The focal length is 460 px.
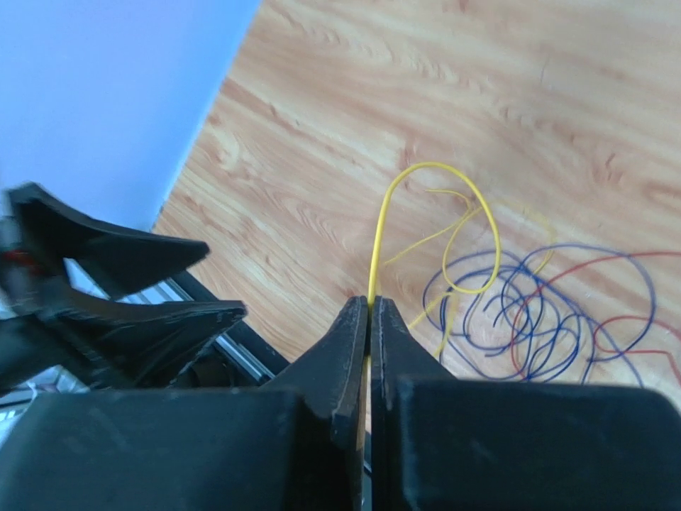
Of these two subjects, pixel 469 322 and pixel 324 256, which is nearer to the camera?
pixel 469 322

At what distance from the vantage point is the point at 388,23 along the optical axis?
0.54m

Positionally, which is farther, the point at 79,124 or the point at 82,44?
the point at 79,124

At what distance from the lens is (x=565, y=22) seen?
0.44 metres

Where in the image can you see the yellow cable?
[376, 250]

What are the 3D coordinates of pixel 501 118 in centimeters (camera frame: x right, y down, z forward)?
(16.7, -14.3, 46.4)

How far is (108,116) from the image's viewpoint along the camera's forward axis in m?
0.64

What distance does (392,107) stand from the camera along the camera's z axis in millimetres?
530

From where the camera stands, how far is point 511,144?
0.46 metres

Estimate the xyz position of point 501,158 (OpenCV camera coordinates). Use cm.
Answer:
(16.7, -10.0, 46.1)

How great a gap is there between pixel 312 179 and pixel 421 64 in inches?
7.35

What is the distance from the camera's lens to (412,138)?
51.3cm

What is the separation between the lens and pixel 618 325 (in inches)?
15.55

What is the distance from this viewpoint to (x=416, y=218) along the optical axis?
0.50 metres

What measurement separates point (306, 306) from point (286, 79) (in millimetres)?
302

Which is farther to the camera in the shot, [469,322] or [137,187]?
[137,187]

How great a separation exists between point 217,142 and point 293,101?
137mm

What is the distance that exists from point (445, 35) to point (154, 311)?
1.405 feet
